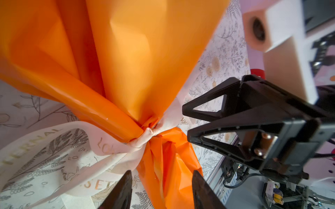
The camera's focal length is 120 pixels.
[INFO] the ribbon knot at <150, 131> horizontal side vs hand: left
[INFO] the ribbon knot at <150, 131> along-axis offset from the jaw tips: 2.0 inches
